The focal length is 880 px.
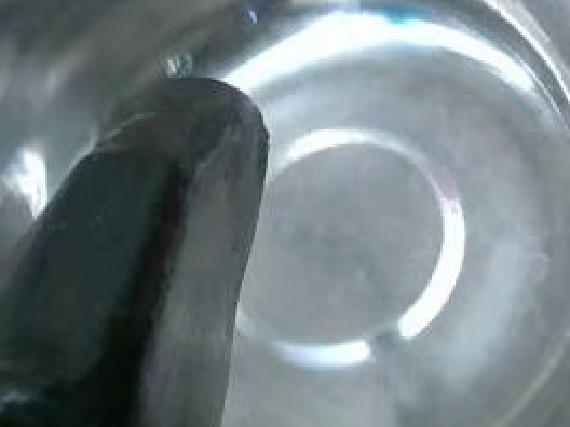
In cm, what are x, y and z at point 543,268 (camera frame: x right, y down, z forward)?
(4.4, 1.0, 14.4)

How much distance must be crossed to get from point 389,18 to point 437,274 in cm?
5.3

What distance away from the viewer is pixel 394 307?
0.160 meters

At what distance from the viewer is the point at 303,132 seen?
18.2 centimetres

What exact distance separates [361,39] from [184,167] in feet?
0.357

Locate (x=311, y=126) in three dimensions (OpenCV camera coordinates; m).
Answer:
(0.006, -0.018, 0.181)

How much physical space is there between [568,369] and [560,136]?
43 millimetres

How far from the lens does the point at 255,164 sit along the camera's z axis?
102 mm

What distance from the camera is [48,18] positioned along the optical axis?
180 millimetres

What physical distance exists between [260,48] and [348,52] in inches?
0.72

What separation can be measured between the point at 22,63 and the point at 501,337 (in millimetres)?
109

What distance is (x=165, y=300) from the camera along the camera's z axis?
0.064m

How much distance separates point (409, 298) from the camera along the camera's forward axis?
0.523ft

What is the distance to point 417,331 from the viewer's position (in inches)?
6.14

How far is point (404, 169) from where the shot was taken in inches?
6.60

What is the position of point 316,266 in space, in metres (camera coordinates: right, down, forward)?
(0.006, 0.010, 0.174)

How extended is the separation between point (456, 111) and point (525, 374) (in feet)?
0.173

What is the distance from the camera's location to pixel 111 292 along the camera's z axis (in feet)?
0.204
